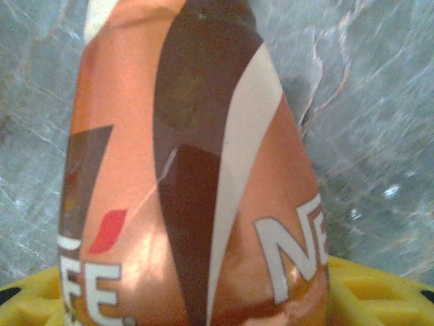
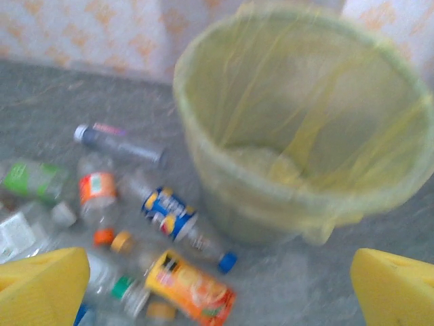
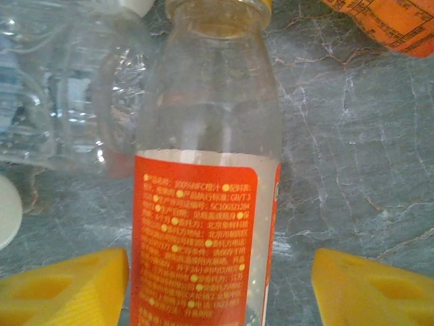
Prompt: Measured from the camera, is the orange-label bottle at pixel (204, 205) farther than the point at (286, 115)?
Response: No.

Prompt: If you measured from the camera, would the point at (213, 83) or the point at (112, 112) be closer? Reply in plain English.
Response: The point at (213, 83) is nearer.

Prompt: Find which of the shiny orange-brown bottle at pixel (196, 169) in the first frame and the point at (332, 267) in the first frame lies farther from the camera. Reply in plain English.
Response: Farther: the point at (332, 267) in the first frame

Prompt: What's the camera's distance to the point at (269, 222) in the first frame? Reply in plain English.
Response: The camera is 5.2 centimeters from the point at (269, 222) in the first frame.

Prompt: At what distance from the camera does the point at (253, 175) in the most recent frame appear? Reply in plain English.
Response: The point at (253, 175) in the most recent frame sits about 8.6 centimeters away.

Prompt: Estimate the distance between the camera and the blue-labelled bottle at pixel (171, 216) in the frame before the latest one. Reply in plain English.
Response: Its depth is about 41.6 centimeters.

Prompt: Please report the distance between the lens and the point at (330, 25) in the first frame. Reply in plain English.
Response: I'd say 8.3 centimeters.

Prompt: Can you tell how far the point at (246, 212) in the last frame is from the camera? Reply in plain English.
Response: 8.6 centimeters.

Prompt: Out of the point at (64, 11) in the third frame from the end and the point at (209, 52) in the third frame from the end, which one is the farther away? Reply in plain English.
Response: The point at (64, 11) in the third frame from the end is the farther one.

